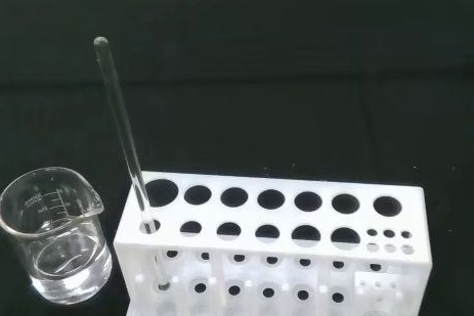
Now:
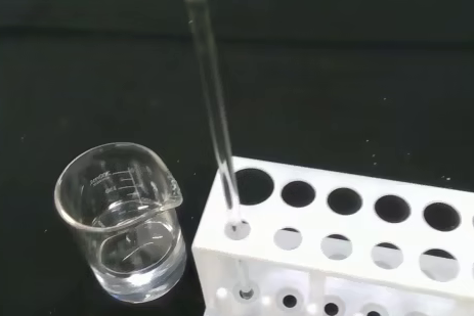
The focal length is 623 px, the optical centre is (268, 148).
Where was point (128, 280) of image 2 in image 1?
[62, 283]
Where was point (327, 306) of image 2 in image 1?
[230, 288]
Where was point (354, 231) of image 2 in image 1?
[242, 218]
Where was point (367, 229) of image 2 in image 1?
[251, 216]
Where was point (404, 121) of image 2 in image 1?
[289, 139]
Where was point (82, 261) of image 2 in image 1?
[21, 272]
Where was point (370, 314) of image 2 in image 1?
[265, 290]
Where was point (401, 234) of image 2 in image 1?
[278, 217]
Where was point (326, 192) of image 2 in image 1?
[219, 192]
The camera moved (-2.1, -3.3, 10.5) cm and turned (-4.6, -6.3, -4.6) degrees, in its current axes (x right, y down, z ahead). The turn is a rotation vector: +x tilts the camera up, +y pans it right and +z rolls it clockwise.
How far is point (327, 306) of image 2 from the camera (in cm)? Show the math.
In image 1: (230, 288)
Lens distortion: small
Corrected for the turn = (230, 288) rotated by (4.6, 6.3, 4.6) degrees = (290, 235)
Shift in y = 235 - 306 = -71 px
Pixels from centre = 235 - 148 = 87 px
Depth = (focal length · move down - pixels from centre · move ahead) / shift = (623 · (-3.3) - 87 · 10.5) / (-71) = (-2055.9 - 913.5) / (-71) = -2969.4 / (-71) = 41.8 cm
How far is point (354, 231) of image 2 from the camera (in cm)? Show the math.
In image 1: (242, 218)
Lens distortion: small
Corrected for the turn = (242, 218) rotated by (4.6, 6.3, 4.6) degrees = (307, 168)
Shift in y = 168 - 231 = -63 px
Pixels from centre = 168 - 148 = 20 px
Depth = (focal length · move down - pixels from centre · move ahead) / shift = (623 · (-3.3) - 20 · 10.5) / (-63) = (-2055.9 - 210) / (-63) = -2265.9 / (-63) = 36.0 cm
